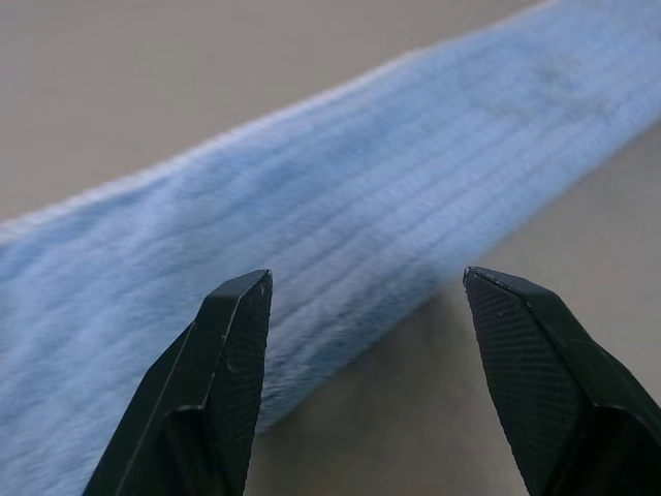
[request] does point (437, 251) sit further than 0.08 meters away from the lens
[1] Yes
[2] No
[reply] 1
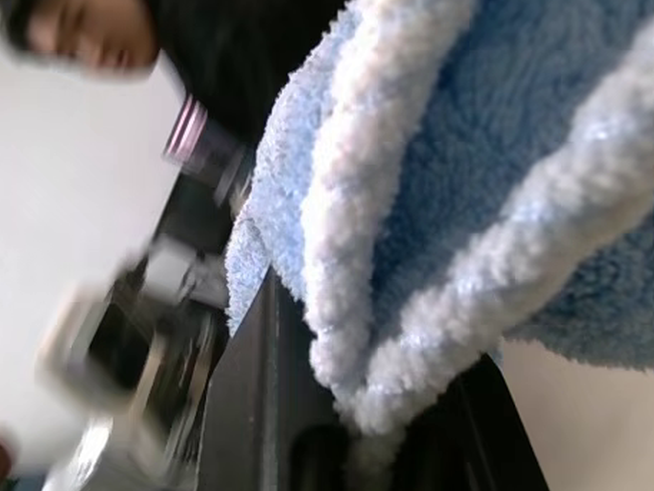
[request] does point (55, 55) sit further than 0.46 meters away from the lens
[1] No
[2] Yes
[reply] 2
